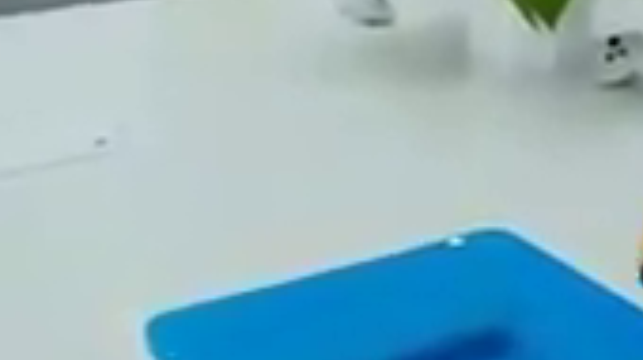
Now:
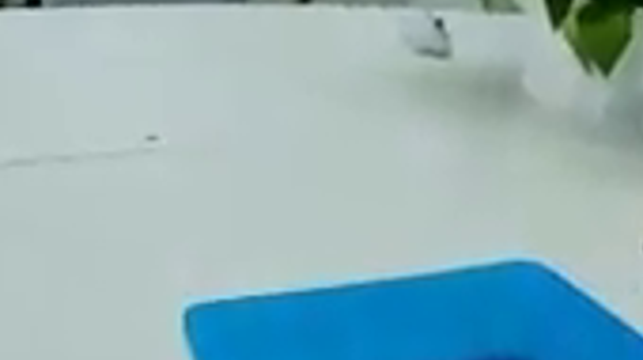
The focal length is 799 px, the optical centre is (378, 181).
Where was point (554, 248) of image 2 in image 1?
[517, 211]
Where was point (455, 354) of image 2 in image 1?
[428, 332]
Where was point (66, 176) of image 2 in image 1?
[16, 191]
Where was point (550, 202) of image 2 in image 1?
[508, 163]
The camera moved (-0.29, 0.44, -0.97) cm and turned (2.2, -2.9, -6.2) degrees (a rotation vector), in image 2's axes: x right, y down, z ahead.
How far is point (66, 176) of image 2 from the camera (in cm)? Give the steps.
Match in image 1: (16, 191)
Lens distortion: too large to triangulate
Estimated depth ≈ 50.9 cm
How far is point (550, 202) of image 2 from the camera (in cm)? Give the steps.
Match in image 1: (508, 163)
Lens distortion: small
Corrected for the turn = (508, 163) rotated by (-2.2, 2.9, 6.2) degrees = (549, 210)
Disparity in y = 210 - 202 = 8 px, too small to triangulate
Estimated depth ≈ 57.4 cm
